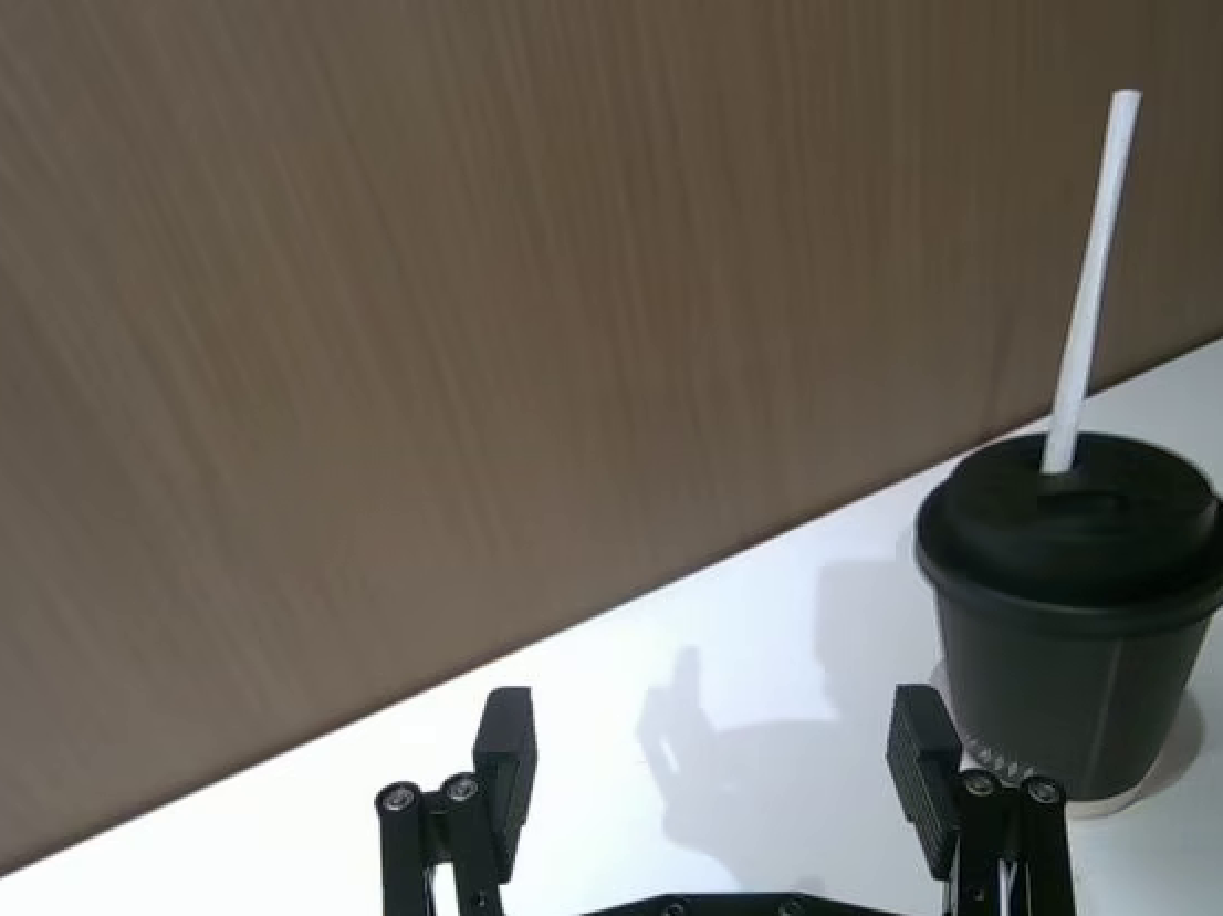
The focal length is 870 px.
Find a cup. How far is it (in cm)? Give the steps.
Pixel: (1078, 580)
Opposite edges: (915, 534), (1193, 665)
Span in the image = √((1193 - 915)² + (665 - 534)²) = 307 px
True span ≈ 7.7 cm
Depth = focal length · true span / span in the image = 870 · 7.7 / 307 = 21.8 cm
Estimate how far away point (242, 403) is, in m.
0.29
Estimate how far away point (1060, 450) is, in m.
0.23
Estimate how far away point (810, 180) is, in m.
0.37
